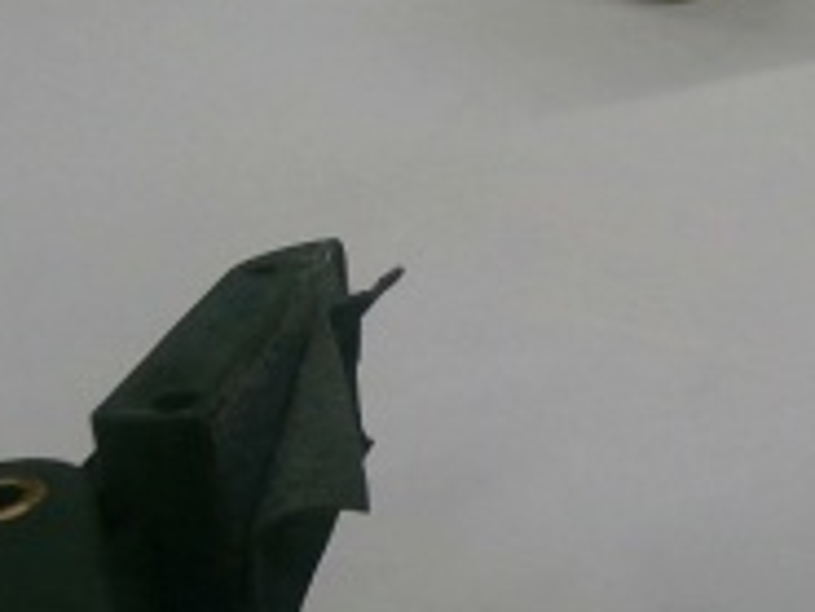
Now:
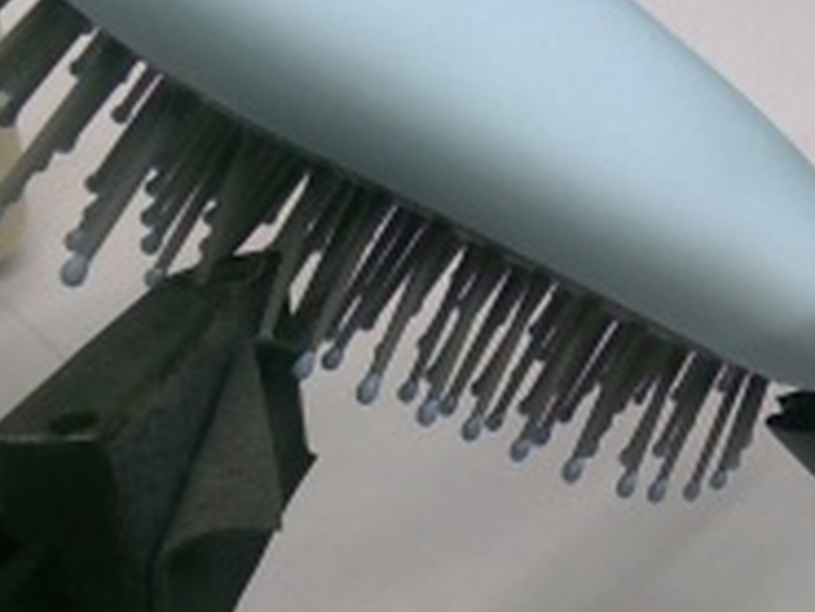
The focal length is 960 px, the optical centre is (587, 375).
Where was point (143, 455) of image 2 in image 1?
on the gripper
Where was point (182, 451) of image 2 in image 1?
on the gripper
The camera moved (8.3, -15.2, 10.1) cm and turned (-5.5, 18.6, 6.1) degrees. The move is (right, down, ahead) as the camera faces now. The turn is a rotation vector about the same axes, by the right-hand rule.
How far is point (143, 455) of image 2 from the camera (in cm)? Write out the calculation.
In image 1: it moves with the camera, so can't triangulate
Estimated depth ≈ 7.4 cm
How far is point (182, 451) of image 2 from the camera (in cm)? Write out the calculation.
In image 1: it moves with the camera, so can't triangulate
Estimated depth ≈ 8.0 cm
